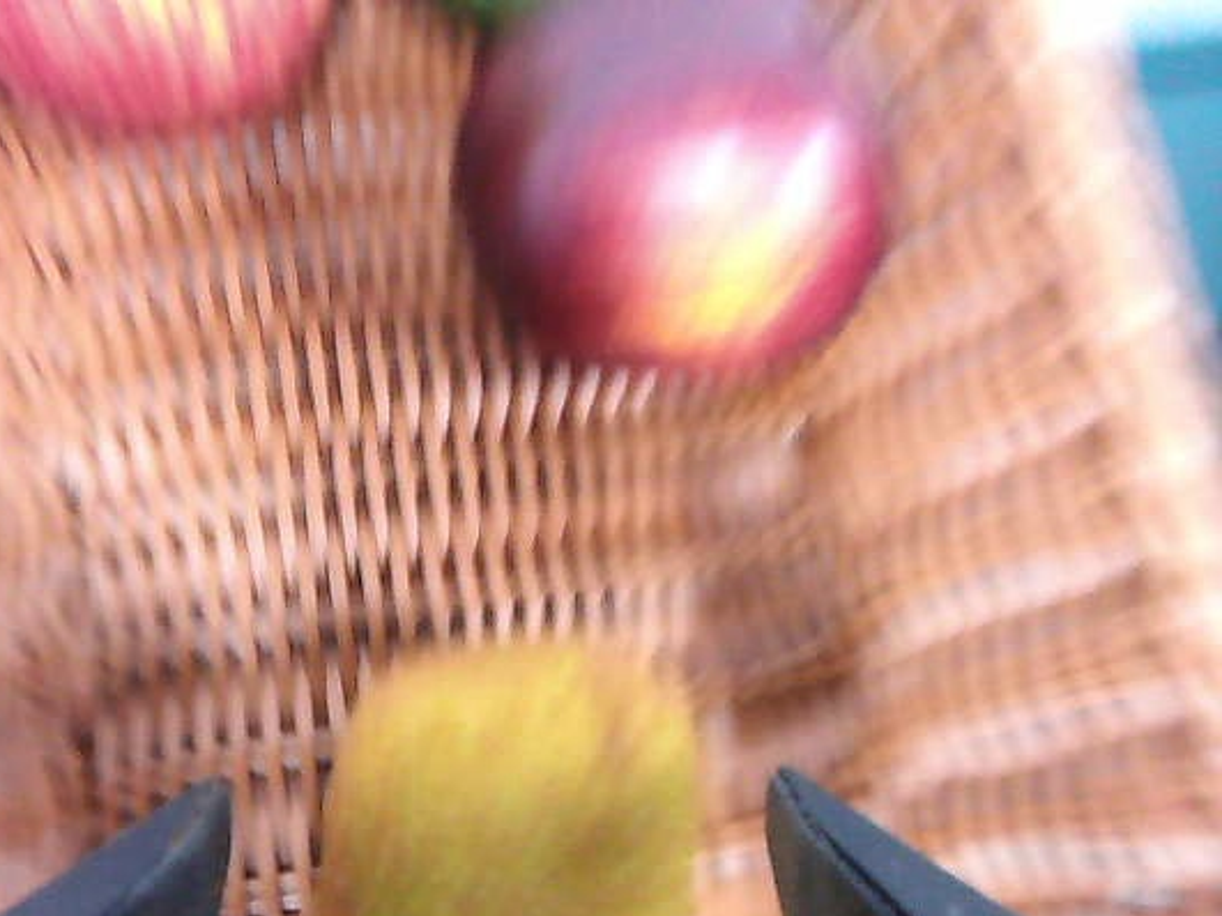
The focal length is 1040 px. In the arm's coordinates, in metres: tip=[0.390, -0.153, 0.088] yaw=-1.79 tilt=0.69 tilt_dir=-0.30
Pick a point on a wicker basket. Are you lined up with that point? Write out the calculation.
Wicker basket: at (212, 509)
Where the gripper would land if lowered vertically: (509, 808)
Offset right in the picture ≈ -0.048 m
Offset up in the picture ≈ 0.055 m
Picture right, in the arm's axes = (cos(yaw), sin(yaw)) = (cos(-1.79), sin(-1.79)) = (-0.217, -0.976)
Picture up, in the arm's axes = (-sin(yaw), cos(yaw)) = (0.976, -0.217)
Move = offset right × picture right + offset up × picture up = -0.048 × (-0.217, -0.976) + 0.055 × (0.976, -0.217) = (0.064, 0.035) m
Target = tip + move = (0.390, -0.153) + (0.064, 0.035) = (0.454, -0.118) m
Distance to move = √(0.064² + 0.035²) = 0.073 m
Lined up (within 0.02 m)? 0.073 ≥ 0.02, so no
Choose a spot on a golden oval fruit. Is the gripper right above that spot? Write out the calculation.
Golden oval fruit: at (509, 875)
Where the gripper would land if lowered vertically: (509, 808)
Offset right in the picture ≈ 0.000 m
Offset up in the picture ≈ -0.008 m
Picture right, in the arm's axes = (cos(yaw), sin(yaw)) = (cos(-1.79), sin(-1.79)) = (-0.217, -0.976)
Picture up, in the arm's axes = (-sin(yaw), cos(yaw)) = (0.976, -0.217)
Move = offset right × picture right + offset up × picture up = 0.000 × (-0.217, -0.976) + (-0.008) × (0.976, -0.217) = (-0.008, 0.002) m
Target = tip + move = (0.390, -0.153) + (-0.008, 0.002) = (0.382, -0.151) m
Distance to move = √((-0.008)² + 0.002²) = 0.008 m
Lined up (within 0.02 m)? 0.008 < 0.02, so yes
